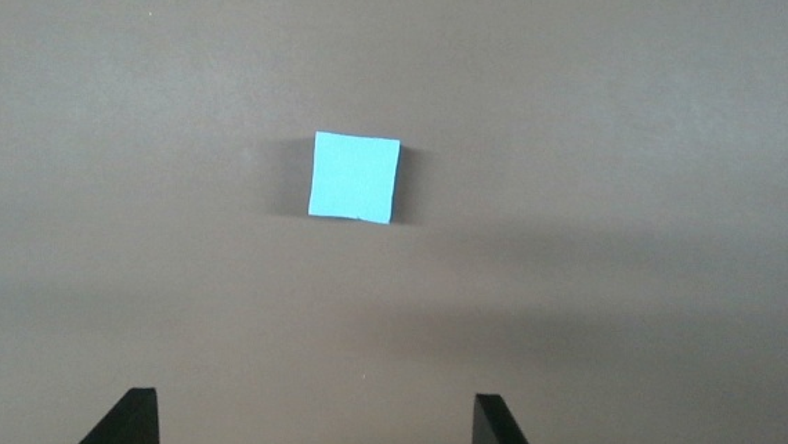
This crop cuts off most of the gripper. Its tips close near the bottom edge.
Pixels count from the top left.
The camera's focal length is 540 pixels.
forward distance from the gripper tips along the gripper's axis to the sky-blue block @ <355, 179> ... 22.3 cm
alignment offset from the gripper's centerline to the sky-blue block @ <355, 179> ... right 1.4 cm, up 7.3 cm
